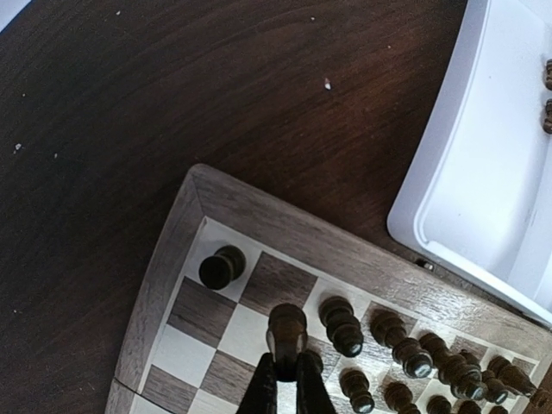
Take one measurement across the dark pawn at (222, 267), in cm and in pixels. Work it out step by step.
Physical span ~ 1.2 cm
Opposite edges: (214, 255), (231, 281)
Apparent span = sqrt((231 - 214)**2 + (281 - 255)**2) = 31 px
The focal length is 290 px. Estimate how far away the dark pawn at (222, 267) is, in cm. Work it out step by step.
Distance from the camera = focal length * physical span / apparent span = 290 * 1.2 / 31 = 11.2 cm
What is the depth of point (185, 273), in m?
0.141
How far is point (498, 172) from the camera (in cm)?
15.9
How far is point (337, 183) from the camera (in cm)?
16.5
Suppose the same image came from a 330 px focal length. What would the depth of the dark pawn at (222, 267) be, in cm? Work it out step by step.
Distance from the camera = focal length * physical span / apparent span = 330 * 1.2 / 31 = 12.8 cm
